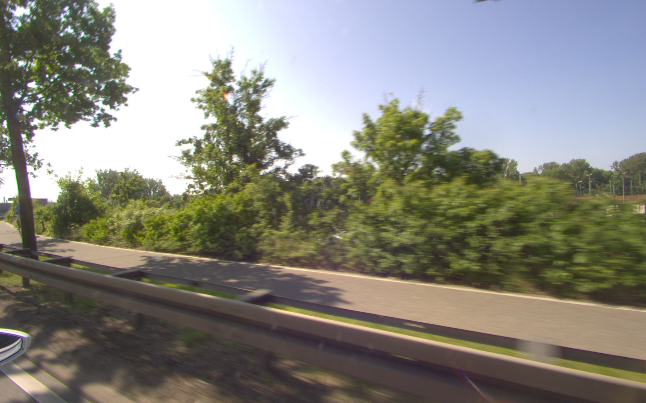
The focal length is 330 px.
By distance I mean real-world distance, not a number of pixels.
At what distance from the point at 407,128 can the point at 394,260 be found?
11.1 ft

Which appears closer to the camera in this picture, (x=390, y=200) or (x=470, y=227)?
(x=470, y=227)

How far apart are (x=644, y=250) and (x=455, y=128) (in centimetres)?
528

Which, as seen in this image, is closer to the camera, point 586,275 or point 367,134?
point 586,275

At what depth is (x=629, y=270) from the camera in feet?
14.1

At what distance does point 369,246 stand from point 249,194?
4.25 meters

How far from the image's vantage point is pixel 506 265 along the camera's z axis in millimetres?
5183

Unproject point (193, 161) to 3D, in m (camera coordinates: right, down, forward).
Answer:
(-4.65, -1.61, 11.87)

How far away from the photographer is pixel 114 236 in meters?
12.1

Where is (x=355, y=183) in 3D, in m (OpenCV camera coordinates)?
(0.92, -0.67, 9.63)

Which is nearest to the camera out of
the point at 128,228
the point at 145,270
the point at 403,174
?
the point at 145,270

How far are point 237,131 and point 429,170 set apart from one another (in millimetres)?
6288

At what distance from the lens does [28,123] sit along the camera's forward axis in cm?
762

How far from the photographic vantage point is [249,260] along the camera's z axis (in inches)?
310

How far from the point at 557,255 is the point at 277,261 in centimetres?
515

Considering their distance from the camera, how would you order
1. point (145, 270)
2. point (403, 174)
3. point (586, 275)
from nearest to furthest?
point (586, 275), point (145, 270), point (403, 174)

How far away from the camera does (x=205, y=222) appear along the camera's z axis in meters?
9.03

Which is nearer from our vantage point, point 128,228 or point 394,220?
point 394,220

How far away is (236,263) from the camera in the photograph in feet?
24.8

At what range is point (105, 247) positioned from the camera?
457 inches

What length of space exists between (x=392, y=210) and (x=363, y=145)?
9.25 feet

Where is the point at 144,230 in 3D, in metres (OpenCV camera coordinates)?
(-6.50, 0.80, 12.03)

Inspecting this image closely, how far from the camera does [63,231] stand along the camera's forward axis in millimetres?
15744
